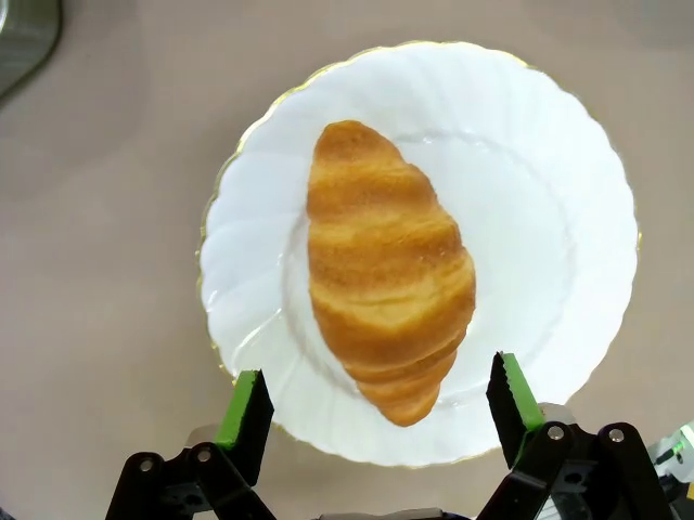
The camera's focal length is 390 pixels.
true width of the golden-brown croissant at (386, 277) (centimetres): 6.7
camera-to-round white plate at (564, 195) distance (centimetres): 16.4
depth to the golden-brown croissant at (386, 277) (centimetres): 13.9
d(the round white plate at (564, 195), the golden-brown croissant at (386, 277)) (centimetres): 9.9
